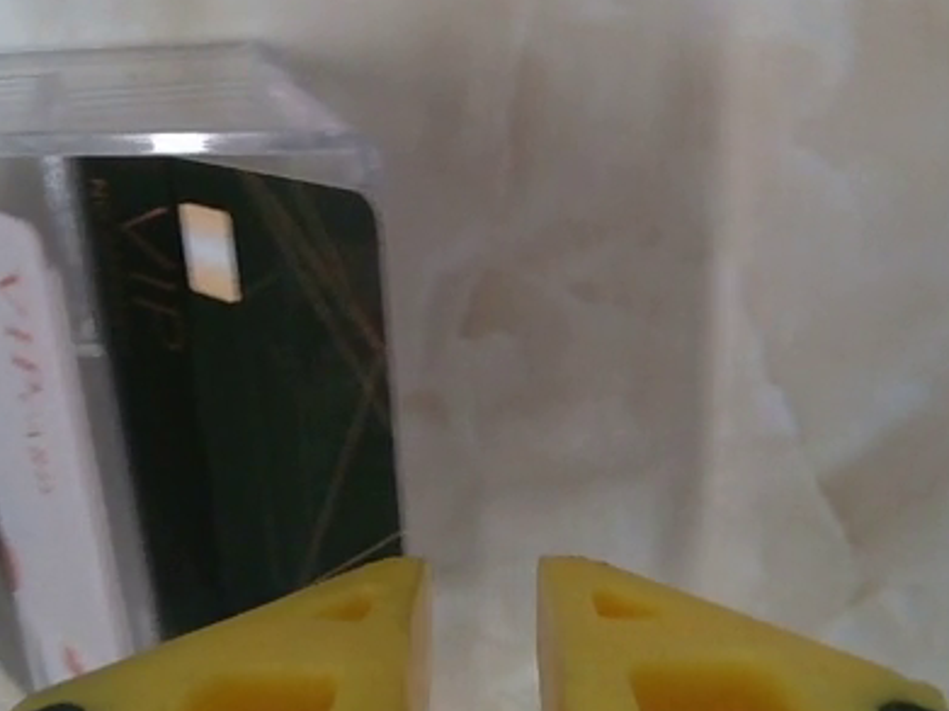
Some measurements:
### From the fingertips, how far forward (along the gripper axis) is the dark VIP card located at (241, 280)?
Approx. 25 mm.

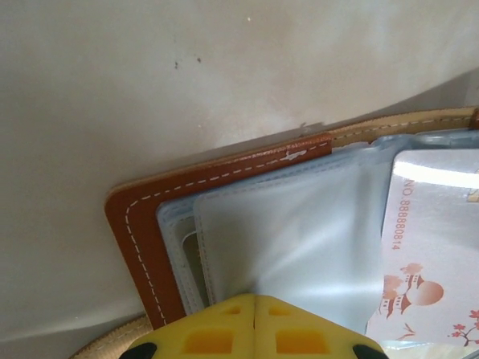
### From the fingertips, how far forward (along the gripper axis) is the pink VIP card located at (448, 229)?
Approx. 12 mm.

